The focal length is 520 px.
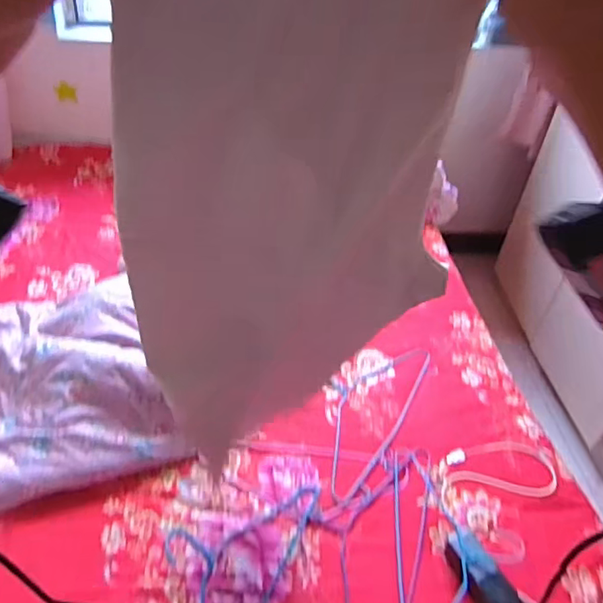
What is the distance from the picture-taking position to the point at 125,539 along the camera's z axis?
1016 mm

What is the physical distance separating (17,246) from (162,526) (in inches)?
36.33

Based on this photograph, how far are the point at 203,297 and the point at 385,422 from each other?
2.583ft

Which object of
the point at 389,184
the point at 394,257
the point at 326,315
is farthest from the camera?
the point at 326,315

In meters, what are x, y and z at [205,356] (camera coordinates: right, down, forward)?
(-0.117, 0.054, 0.638)

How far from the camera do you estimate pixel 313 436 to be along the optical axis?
1.199 m

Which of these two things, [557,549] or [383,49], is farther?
[557,549]

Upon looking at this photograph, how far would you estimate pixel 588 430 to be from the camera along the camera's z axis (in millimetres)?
1791

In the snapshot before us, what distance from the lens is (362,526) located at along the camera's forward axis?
3.551 feet

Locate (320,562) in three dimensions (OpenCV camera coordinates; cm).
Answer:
(2.2, 42.4, 103.5)

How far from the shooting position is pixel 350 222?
454 millimetres

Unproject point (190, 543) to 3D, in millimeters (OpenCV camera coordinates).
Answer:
(-206, 404, 1028)

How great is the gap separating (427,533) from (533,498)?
8.55 inches

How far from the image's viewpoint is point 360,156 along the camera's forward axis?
37.9cm

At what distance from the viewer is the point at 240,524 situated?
3.477ft

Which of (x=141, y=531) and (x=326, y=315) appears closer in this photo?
(x=326, y=315)

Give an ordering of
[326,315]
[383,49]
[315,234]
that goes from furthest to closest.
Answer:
1. [326,315]
2. [315,234]
3. [383,49]

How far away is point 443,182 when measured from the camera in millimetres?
1660

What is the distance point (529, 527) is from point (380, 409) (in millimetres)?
329

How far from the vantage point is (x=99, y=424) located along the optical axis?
1075 mm

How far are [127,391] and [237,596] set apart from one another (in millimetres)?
397

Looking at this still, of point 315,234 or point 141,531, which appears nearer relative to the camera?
point 315,234

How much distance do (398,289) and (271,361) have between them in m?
0.210
